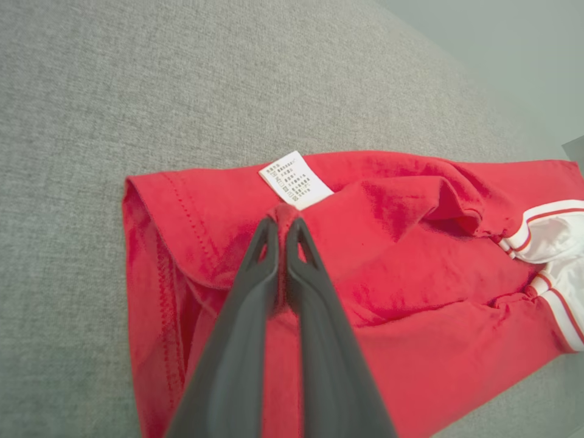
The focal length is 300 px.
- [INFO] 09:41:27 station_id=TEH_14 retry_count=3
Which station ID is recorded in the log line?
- The station ID is TEH_14.
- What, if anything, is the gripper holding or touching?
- The gripper is pinching a fold of red fabric between its fingertips.
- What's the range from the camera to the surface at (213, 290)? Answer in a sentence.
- I'd say 113 millimeters.
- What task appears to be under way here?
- It looks like a piece of clothing is being handled, perhaps to fold or unfold it.
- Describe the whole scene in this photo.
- A red piece of clothing with white trim lies loosely folded on a plain grey fabric-like surface. A white tag with small printed text shows near its top edge. Dark gripper fingers reach in from the bottom of the view and meet over the cloth.
